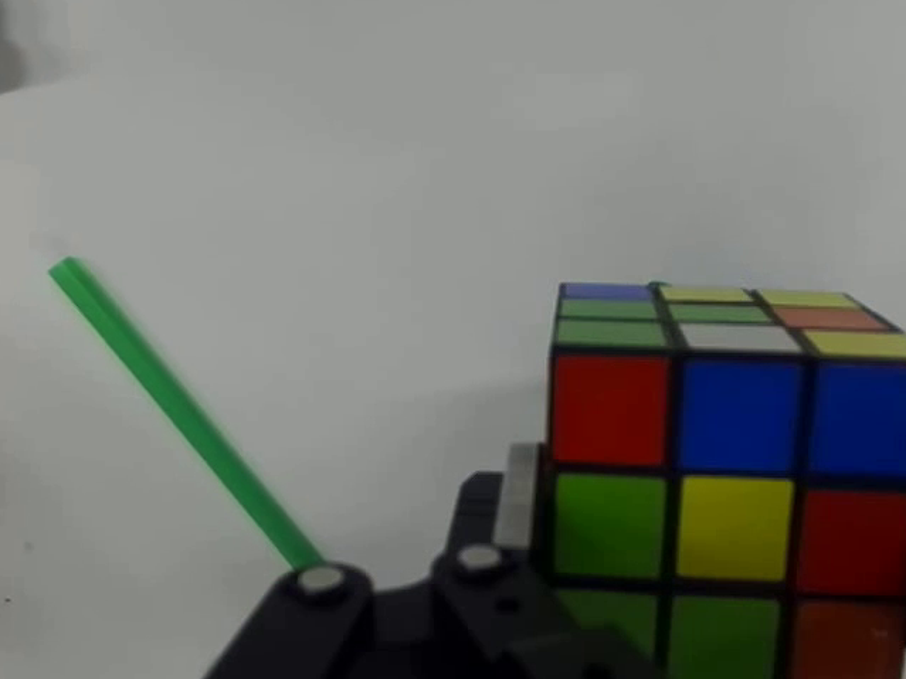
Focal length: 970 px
1. A person facing toward the camera: which side of the green block at (x=604, y=506) is the green stick at (x=88, y=294) on for them, left or right?
A. left
B. right
B.
2. A tool is carried from the green stick at (x=88, y=294) straight over to the green block at (x=604, y=506). Does it head right or left in the picture?
A. right
B. left
A.
3. With fake shallow focus locked on the nearest part of the scene, which of the green stick at (x=88, y=294) or the green block at (x=604, y=506) would look crisper?
A. the green block
B. the green stick
A.
